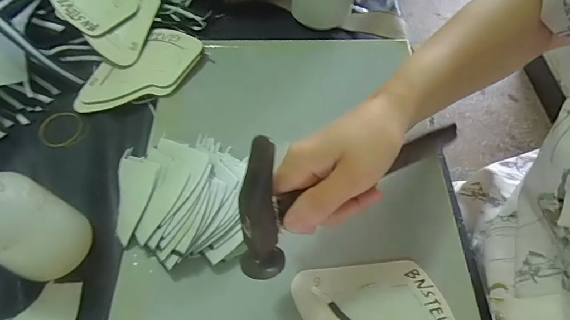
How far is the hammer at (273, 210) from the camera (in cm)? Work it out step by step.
Edge pixels: (249, 277), (453, 122)
Actual size across the line of sight ≈ 20.2 cm
Size in the image = √((453 − 249)² + (277 − 122)²) = 256 px
Focal length ≈ 360 px
Distance from the camera = focal length × actual size / size in the image = 360 × 20.2 / 256 = 28.4 cm
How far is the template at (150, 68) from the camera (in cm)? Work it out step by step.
Edge pixels: (80, 113), (197, 39)
Actual size across the line of sight ≈ 15.9 cm
Size in the image = √((197 − 80)² + (113 − 39)²) = 138 px
Distance from the camera = focal length × actual size / size in the image = 360 × 15.9 / 138 = 41.5 cm
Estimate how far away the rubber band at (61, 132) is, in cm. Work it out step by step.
Edge pixels: (38, 129), (84, 129)
Actual size across the line of sight ≈ 5.0 cm
Size in the image = 84 − 38 = 46 px
Distance from the camera = focal length × actual size / size in the image = 360 × 5.0 / 46 = 39.1 cm
